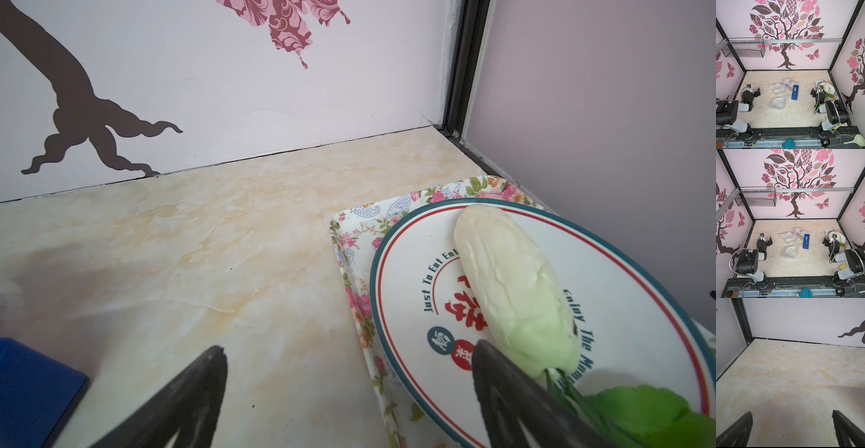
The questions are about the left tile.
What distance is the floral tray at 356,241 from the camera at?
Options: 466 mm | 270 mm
270 mm
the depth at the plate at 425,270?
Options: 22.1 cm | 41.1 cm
22.1 cm
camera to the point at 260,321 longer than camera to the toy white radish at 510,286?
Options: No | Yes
Yes
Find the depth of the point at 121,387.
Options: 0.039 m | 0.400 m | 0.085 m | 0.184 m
0.184 m
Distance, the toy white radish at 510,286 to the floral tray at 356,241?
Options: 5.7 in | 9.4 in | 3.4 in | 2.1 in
5.7 in
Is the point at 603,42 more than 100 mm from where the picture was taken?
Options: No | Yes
Yes
